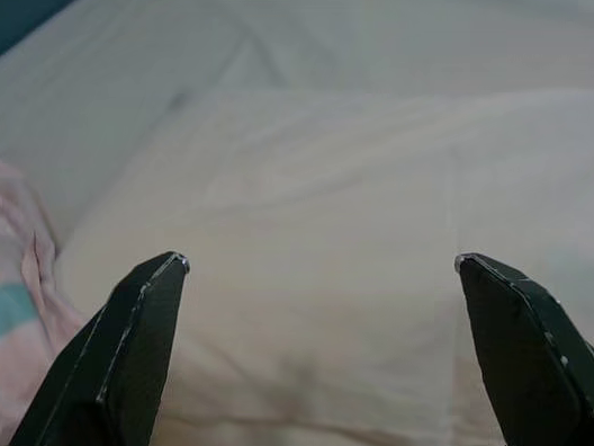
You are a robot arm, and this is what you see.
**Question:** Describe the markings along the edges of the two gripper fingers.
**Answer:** Pale, worn-looking scuffs

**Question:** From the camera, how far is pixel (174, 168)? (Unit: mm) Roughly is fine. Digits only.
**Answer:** 356

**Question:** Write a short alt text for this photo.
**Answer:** Dark gripper fingers above pale fabric

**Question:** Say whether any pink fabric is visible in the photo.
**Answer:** Yes, at the left edge

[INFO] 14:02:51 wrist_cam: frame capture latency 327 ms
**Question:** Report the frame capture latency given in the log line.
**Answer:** The frame capture latency is 327 ms.

